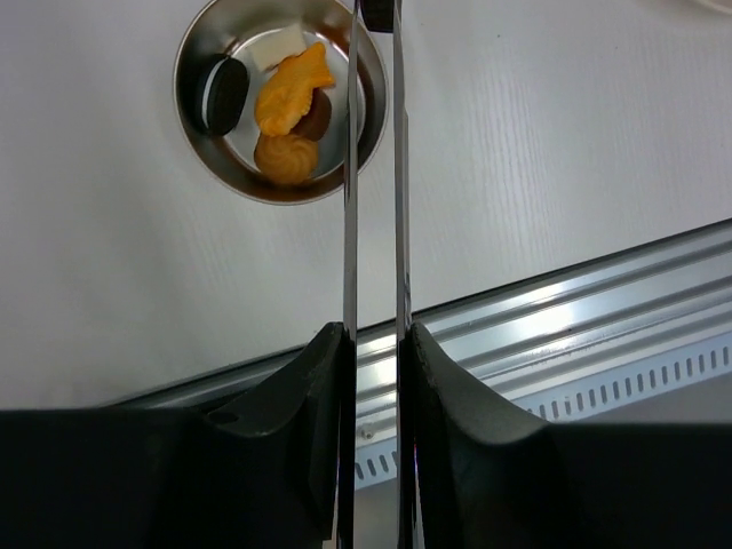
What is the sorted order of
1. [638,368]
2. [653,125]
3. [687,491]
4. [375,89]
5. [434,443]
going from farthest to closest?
[638,368] → [653,125] → [375,89] → [434,443] → [687,491]

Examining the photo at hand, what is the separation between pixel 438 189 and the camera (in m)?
0.32

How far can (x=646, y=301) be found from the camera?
36.0 centimetres

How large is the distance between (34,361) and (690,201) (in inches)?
20.12

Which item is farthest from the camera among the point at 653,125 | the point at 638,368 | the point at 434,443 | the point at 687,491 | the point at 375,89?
the point at 638,368

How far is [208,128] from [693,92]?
0.34 m

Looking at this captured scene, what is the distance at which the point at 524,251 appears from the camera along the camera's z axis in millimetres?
340

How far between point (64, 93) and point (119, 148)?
0.04 m

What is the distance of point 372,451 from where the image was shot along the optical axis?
37.1cm

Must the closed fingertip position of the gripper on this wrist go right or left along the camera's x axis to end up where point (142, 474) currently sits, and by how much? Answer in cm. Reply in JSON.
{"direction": "left", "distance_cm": 1.7}

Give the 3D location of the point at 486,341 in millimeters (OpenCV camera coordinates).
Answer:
(91, 53, 356)

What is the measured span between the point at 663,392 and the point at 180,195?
0.42 meters

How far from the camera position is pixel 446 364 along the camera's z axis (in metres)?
0.10

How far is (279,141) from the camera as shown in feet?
0.93

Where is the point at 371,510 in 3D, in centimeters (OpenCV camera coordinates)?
(-0.1, 20.9, 39.4)

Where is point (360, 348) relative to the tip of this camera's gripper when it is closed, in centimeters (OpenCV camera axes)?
(-1.0, 3.7, 19.8)

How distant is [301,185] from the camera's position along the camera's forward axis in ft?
0.98

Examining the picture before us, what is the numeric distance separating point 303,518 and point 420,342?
6.0 cm

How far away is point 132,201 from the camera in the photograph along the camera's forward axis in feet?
1.00

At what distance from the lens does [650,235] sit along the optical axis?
0.35 meters

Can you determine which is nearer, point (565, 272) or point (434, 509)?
point (434, 509)

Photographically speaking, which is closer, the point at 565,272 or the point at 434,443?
the point at 434,443

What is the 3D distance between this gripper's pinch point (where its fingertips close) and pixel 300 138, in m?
0.18

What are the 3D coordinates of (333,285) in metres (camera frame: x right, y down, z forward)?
(-0.029, 0.007, 0.333)

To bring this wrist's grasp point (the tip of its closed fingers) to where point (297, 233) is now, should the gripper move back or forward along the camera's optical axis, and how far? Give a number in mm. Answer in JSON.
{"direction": "forward", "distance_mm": 172}

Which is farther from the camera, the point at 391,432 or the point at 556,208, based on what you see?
the point at 391,432

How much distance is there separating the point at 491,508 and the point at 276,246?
28.6 cm
